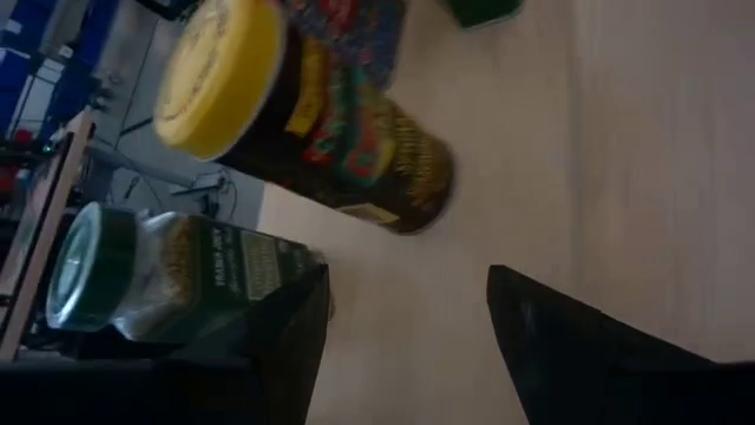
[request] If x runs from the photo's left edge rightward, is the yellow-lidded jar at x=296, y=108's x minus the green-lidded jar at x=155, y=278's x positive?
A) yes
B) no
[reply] A)
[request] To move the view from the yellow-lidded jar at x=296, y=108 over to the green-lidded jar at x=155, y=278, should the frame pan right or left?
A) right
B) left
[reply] B)
